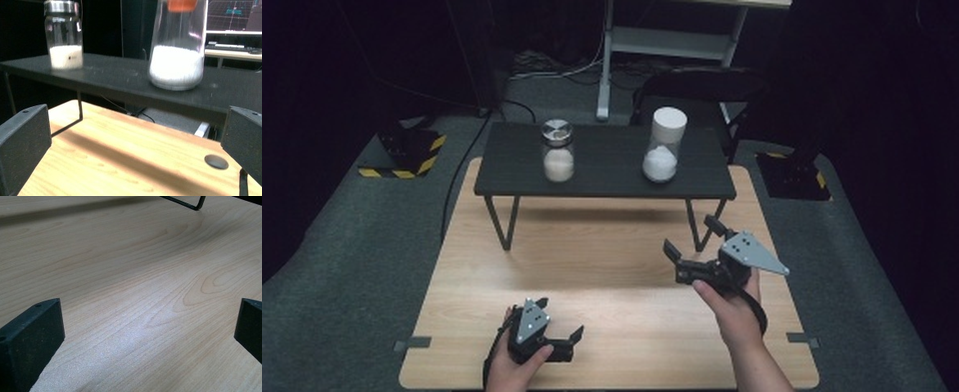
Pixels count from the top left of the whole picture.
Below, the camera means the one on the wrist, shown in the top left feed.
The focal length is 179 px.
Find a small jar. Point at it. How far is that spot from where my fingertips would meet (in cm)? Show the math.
Where the fingertips would meet: pixel (133, 108), depth ≈ 11.2 cm
Small jar: pixel (64, 34), depth ≈ 28.4 cm
Forward = object depth - fingertip depth = 28.4 - 11.2 = 17.2 cm
Right of the fingertips ≈ -9.7 cm
Down from the fingertips ≈ -10.8 cm
Total distance = sqrt(forward^2 + right^2 + down^2) = sqrt(17.2^2 + (-9.7)^2 + (-10.8)^2) = 22.5 cm
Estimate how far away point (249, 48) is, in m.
1.448
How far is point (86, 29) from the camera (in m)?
1.402
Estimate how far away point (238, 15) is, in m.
1.577
